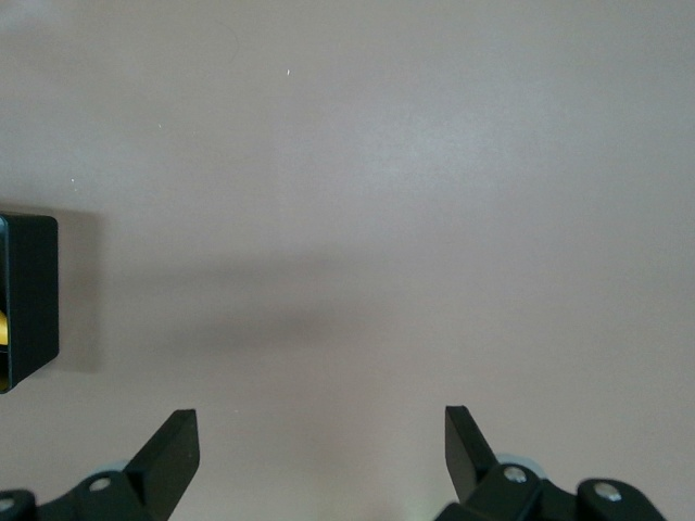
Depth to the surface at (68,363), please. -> 66.1 centimetres
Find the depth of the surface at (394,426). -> 65.8 centimetres
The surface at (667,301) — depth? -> 61.5 centimetres
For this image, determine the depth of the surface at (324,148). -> 59.9 centimetres
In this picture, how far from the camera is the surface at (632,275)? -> 61.1 centimetres
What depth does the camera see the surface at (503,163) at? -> 59.4 centimetres
